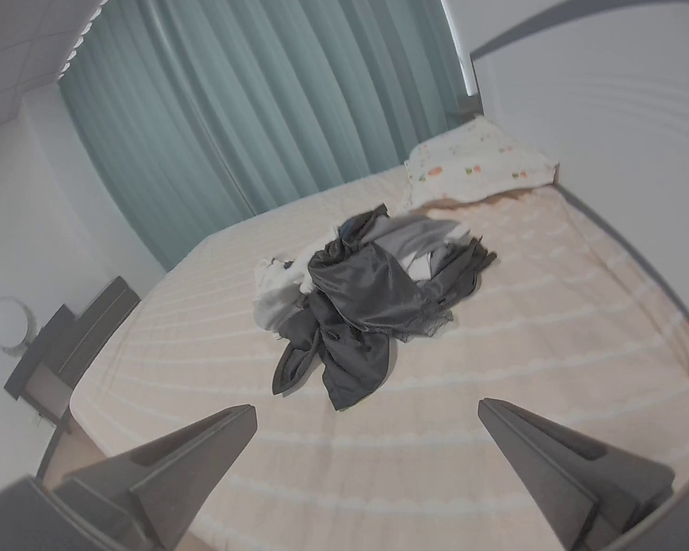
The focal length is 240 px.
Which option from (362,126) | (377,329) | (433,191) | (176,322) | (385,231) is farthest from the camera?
(362,126)

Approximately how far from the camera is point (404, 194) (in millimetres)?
840

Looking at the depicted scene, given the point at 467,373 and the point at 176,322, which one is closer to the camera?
the point at 467,373

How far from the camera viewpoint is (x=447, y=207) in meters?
0.65

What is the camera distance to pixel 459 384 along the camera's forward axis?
0.28 meters

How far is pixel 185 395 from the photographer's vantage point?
48.1 centimetres

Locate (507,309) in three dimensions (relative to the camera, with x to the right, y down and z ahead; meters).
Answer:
(0.258, 0.053, 0.337)

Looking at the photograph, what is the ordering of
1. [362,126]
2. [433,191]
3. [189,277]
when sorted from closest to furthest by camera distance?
1. [433,191]
2. [189,277]
3. [362,126]

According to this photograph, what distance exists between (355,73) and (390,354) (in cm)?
157.9

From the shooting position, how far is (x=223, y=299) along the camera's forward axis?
783mm

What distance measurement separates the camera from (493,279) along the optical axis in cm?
39.8

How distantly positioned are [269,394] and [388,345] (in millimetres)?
229

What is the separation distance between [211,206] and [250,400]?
80.83 inches

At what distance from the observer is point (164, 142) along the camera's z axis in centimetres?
165.7

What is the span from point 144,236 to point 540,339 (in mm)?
3352

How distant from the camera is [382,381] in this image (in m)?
0.34

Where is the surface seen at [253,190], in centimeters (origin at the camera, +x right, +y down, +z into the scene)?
(-72.2, -67.2, 183.9)

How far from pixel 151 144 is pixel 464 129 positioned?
7.884 ft

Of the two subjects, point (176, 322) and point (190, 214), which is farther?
point (190, 214)

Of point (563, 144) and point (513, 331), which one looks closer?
point (513, 331)

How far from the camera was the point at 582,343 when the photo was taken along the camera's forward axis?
0.24m

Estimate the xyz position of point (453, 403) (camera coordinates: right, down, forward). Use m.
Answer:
(0.136, 0.161, 0.267)

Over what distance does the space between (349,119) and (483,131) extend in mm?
891
